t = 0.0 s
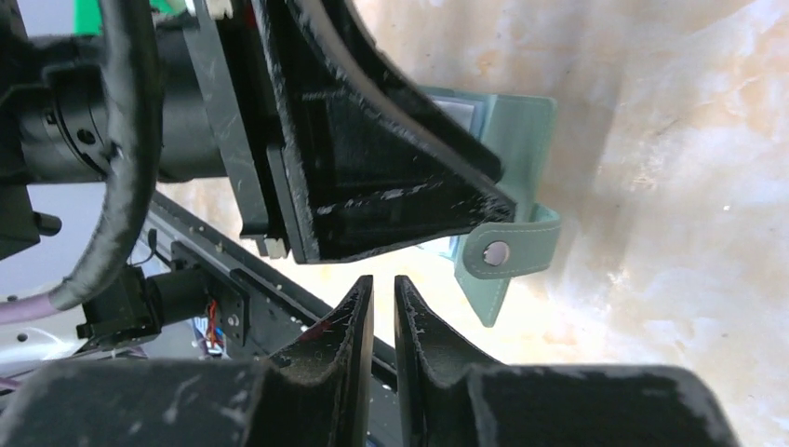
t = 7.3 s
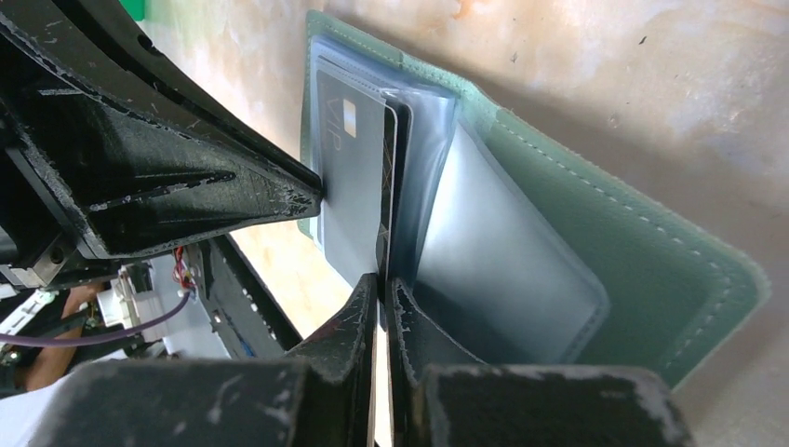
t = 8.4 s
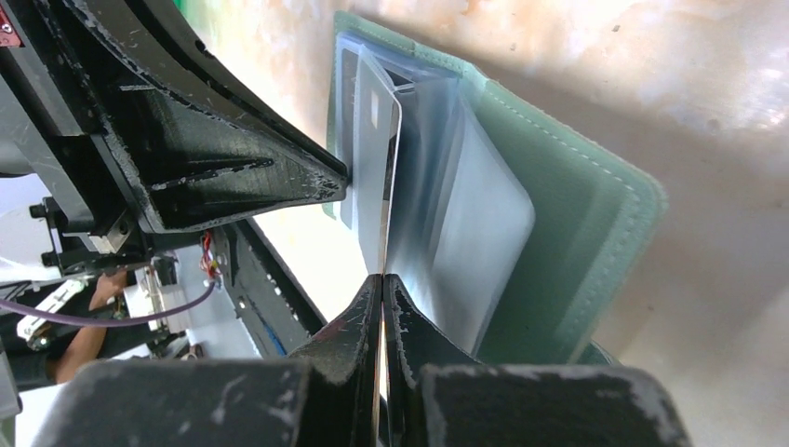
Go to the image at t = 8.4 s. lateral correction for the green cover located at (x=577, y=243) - right
